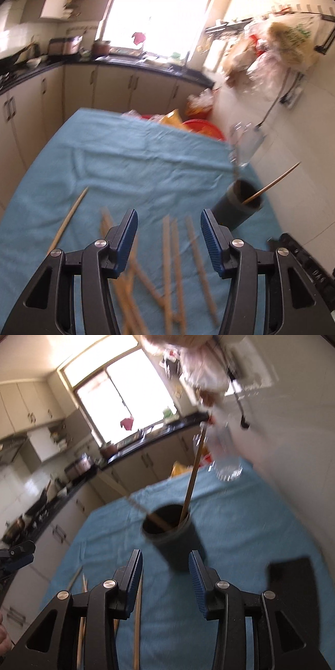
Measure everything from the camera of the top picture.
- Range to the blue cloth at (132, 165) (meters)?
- 0.381 m.
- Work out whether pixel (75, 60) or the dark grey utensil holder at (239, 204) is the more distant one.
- Pixel (75, 60) is more distant.
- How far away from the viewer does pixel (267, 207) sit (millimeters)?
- I'd estimate 420 mm.
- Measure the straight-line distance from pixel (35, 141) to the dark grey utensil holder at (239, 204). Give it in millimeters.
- approx 1430 mm
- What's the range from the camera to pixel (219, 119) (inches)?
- Estimated at 43.9 in.
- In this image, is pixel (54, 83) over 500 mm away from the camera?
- Yes.
